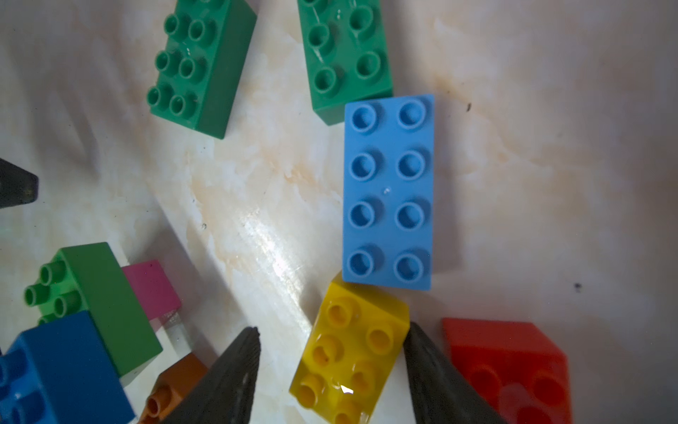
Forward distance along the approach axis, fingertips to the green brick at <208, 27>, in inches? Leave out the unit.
2.7

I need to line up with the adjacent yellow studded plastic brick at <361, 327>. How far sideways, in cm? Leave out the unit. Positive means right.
+1.1

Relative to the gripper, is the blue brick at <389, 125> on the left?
No.

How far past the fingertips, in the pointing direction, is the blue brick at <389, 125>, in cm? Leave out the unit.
2.8

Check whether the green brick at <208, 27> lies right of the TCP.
No.

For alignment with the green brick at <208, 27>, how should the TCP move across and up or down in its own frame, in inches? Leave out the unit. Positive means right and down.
(-2.3, -4.2)

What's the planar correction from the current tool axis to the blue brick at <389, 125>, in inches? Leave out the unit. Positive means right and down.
(+0.8, -2.9)

